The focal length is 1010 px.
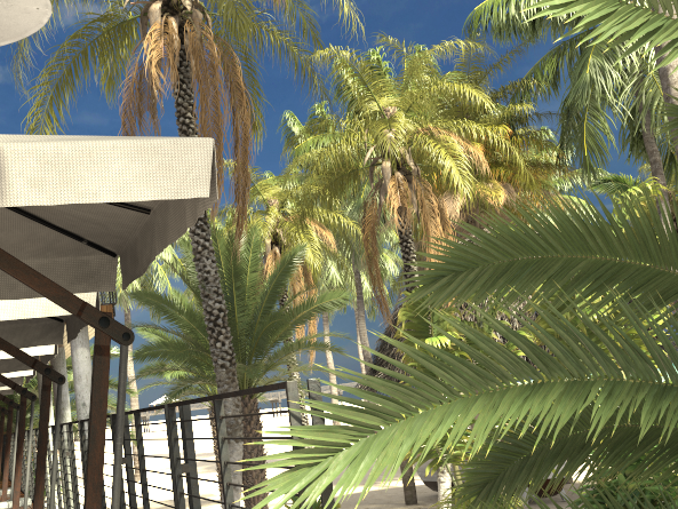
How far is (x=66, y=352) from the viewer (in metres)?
27.8

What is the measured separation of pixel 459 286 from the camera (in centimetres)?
399

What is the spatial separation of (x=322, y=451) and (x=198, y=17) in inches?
659

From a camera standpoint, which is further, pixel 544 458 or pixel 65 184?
pixel 544 458

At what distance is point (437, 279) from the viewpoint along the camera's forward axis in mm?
4054

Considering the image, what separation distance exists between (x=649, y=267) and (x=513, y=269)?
1.69 feet

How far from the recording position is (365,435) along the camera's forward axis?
2573 mm

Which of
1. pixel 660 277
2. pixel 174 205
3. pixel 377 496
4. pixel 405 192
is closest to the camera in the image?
pixel 660 277

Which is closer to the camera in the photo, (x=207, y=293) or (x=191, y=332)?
(x=207, y=293)

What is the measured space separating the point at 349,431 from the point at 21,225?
3.18 meters

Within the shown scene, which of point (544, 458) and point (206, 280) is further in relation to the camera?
point (206, 280)

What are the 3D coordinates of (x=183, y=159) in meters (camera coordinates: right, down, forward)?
(-0.53, -0.32, 3.49)

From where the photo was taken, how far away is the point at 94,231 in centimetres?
527

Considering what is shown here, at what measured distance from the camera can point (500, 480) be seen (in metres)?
4.53

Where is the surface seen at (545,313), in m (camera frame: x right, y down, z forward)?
(0.57, 0.16, 2.77)

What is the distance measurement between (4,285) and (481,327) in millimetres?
9026

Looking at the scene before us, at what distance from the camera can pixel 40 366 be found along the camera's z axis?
7570mm

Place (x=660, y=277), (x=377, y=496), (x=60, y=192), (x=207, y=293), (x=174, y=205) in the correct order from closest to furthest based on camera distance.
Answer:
(x=60, y=192), (x=660, y=277), (x=174, y=205), (x=207, y=293), (x=377, y=496)

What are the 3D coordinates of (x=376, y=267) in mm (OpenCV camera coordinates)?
(747, 251, 19968)

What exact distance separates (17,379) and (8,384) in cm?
461

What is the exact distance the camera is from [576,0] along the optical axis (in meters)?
2.18

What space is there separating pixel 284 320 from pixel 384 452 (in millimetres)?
15369

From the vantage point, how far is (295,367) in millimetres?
19671
